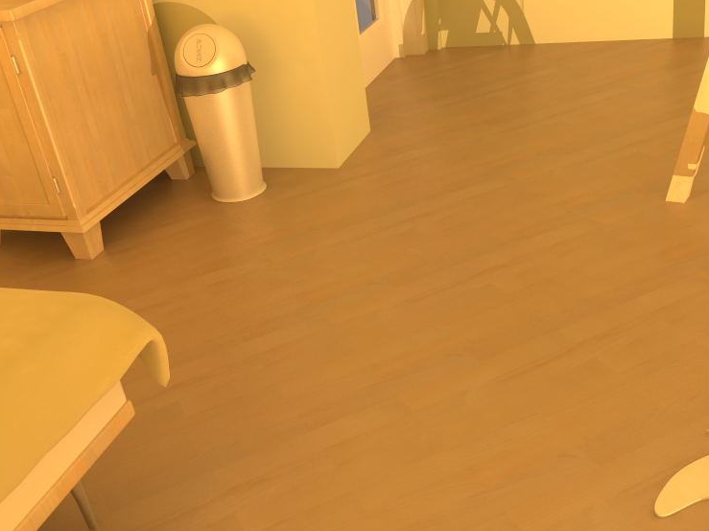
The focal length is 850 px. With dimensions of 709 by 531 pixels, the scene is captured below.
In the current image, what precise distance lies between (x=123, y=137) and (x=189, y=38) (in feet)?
1.22

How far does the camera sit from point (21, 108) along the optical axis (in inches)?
90.1

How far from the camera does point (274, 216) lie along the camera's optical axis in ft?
8.50

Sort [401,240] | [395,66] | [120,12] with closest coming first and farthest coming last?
[401,240] < [120,12] < [395,66]

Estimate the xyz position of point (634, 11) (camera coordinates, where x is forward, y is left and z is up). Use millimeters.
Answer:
(3635, -1184, 1075)

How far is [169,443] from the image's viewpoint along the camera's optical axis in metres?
1.70

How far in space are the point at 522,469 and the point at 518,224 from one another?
3.17 ft

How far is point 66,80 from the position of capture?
94.2 inches

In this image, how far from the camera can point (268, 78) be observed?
9.13 ft

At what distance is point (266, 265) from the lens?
232cm

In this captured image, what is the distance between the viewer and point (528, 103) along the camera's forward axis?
317 cm

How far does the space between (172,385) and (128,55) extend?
123cm

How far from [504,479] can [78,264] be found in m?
1.51

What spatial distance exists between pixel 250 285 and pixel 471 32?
2167 mm

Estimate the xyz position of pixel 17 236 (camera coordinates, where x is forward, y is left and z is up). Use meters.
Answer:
(2.72, 1.07, 0.09)

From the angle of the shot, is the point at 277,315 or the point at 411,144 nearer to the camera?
the point at 277,315

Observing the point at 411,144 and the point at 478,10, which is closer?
the point at 411,144

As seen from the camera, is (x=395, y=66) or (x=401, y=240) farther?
(x=395, y=66)

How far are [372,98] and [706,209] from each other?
5.16ft

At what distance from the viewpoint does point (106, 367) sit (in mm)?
1326

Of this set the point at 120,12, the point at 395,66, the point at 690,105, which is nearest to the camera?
the point at 120,12

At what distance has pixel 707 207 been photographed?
2271 millimetres

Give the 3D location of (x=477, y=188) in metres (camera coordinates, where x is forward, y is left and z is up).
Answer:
(2.57, -0.37, 0.23)
